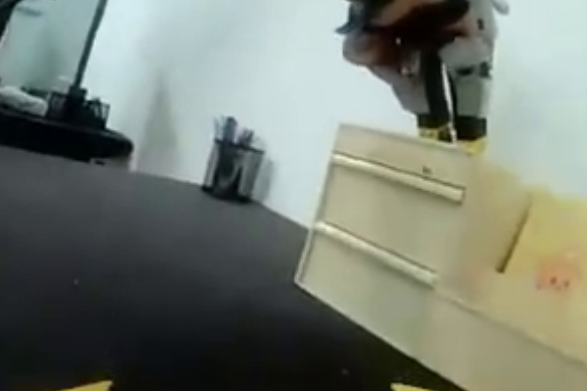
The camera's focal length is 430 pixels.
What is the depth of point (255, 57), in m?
0.886
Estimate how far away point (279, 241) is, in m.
0.528
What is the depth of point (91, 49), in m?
2.313
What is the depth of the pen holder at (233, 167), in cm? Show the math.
Real size ≈ 9.0 cm
Opposite edges: (209, 165), (257, 178)
Apparent size = √((257 - 209)² + (178 - 165)²) = 50 px
Distance from the camera = focal length · real size / apparent size = 430 · 9.0 / 50 = 77.4 cm
